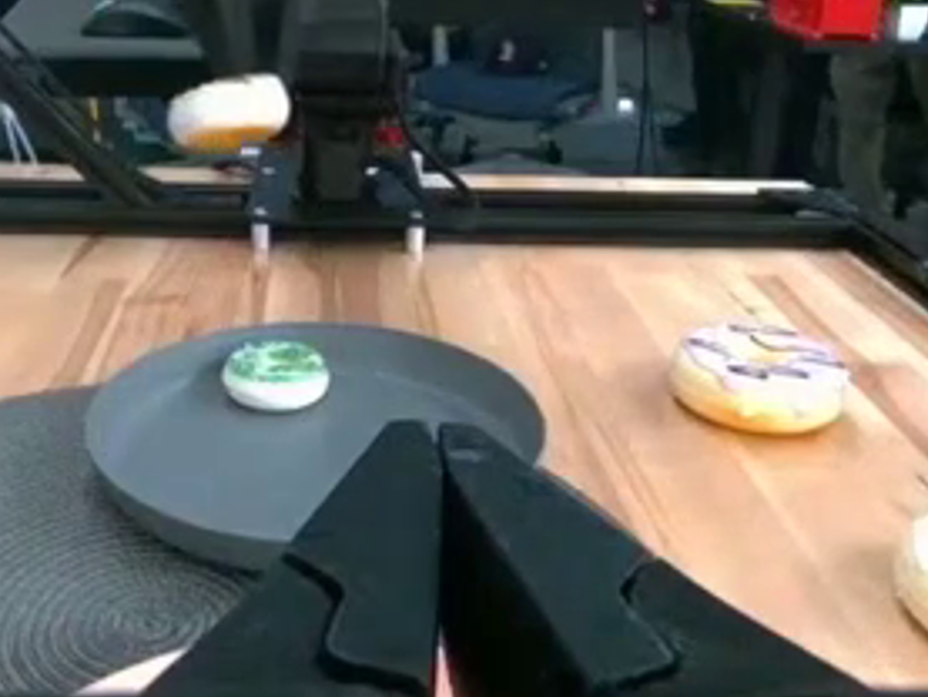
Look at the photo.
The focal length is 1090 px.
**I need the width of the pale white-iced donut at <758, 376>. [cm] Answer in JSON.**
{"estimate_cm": 7.6}

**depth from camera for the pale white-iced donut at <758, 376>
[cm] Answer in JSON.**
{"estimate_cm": 50.9}

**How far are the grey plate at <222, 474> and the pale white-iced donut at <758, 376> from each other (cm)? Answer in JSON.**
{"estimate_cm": 25.4}

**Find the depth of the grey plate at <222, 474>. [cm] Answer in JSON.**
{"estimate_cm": 45.0}

